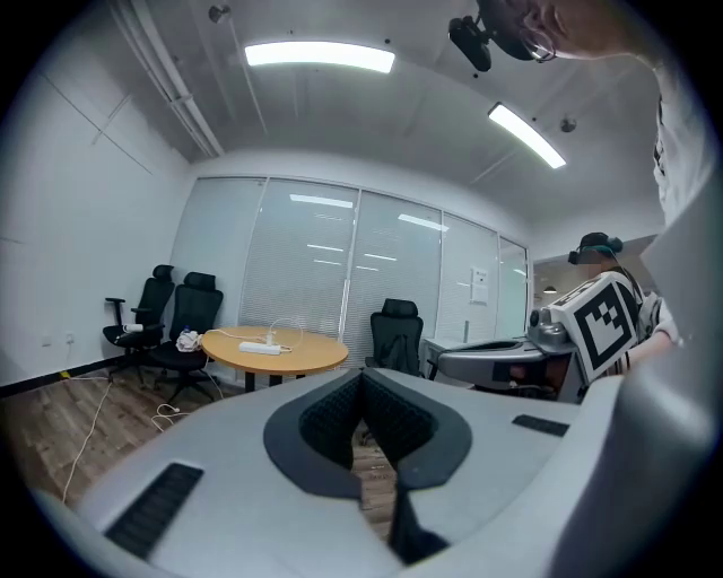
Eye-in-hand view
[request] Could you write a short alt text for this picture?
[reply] A fisheye view of an office room with a round wooden table, black office chairs and people wearing headgear beside robotic equipment.
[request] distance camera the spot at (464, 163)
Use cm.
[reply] 216
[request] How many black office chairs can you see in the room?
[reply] Three chairs
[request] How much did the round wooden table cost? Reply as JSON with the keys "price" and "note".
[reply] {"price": null, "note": "The photo doesn't show what the table cost, so I can't tell."}
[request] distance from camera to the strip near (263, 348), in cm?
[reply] 81
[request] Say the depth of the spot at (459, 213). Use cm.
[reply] 205
